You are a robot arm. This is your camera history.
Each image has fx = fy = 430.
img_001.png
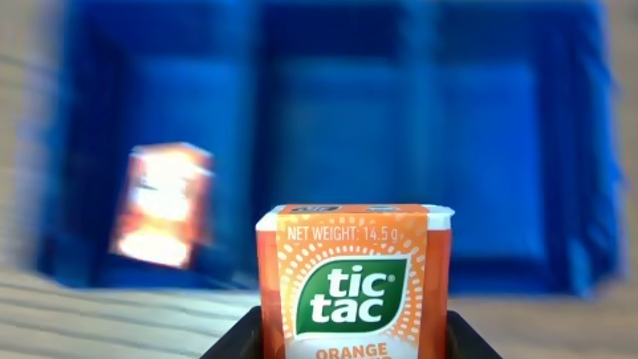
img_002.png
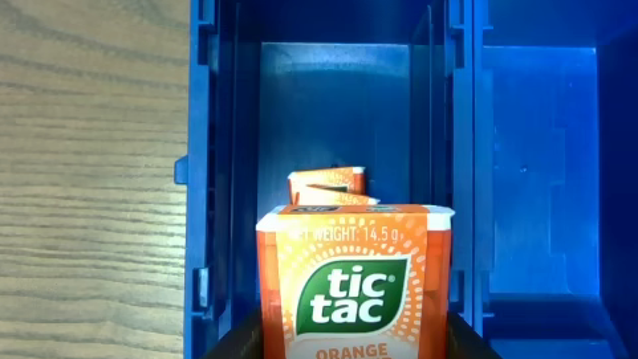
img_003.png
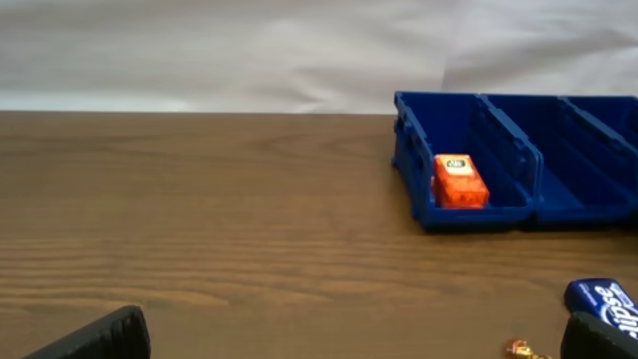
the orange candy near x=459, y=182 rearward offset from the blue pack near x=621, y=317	11 cm
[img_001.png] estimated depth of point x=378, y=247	7 cm
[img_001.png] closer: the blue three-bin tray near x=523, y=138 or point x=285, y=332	point x=285, y=332
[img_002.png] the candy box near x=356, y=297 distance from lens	7 cm
